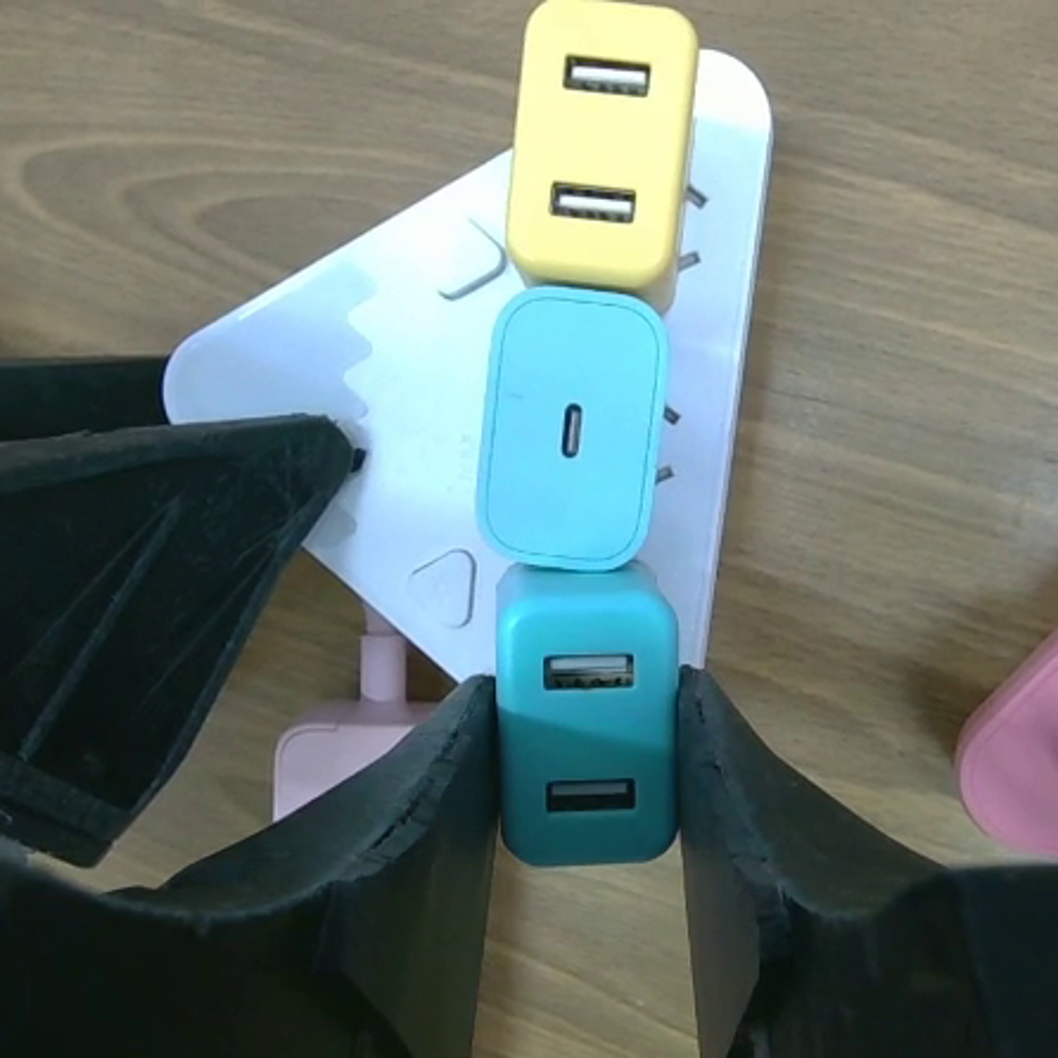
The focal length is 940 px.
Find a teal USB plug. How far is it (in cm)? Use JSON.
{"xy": [589, 755], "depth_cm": 13.0}
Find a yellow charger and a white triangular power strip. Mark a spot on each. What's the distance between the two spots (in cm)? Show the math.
Yellow charger: at (603, 145), depth ≈ 13.3 cm
White triangular power strip: at (311, 357), depth ≈ 18.5 cm
Gap across the image ≈ 6.2 cm
Depth gap = 18.5 - 13.3 = 5.2 cm
Distance = √(gap across the image² + depth gap²) = √(6.2² + 5.2²) = 8.1 cm
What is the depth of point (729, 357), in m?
0.17
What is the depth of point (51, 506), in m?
0.14
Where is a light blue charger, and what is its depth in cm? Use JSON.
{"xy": [572, 430], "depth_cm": 14.2}
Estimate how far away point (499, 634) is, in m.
0.13
